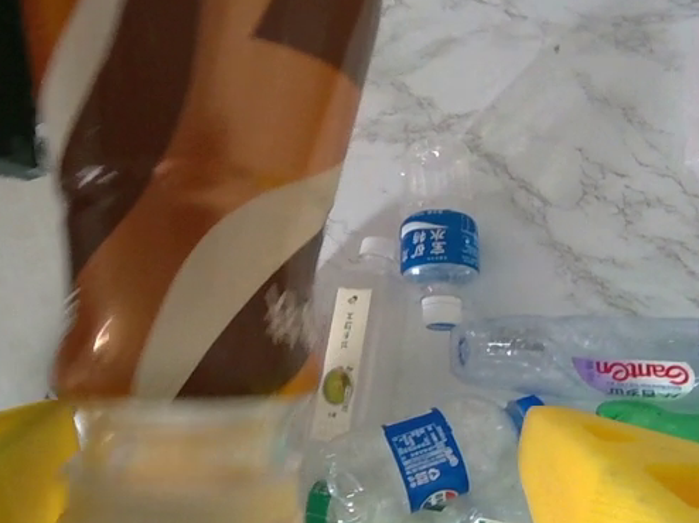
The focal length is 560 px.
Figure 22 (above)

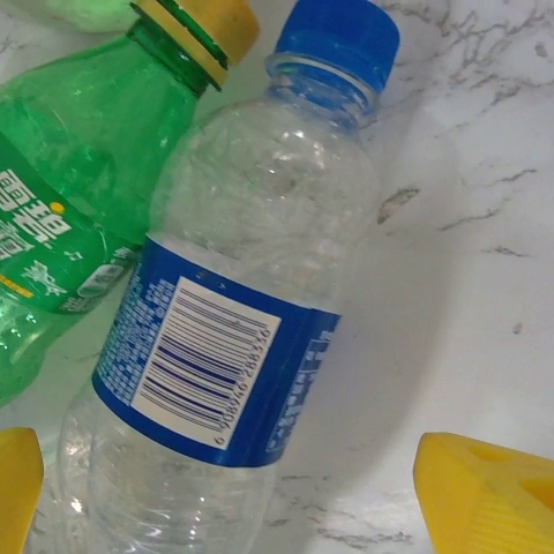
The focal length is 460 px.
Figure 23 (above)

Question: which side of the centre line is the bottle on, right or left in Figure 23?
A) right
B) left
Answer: B)

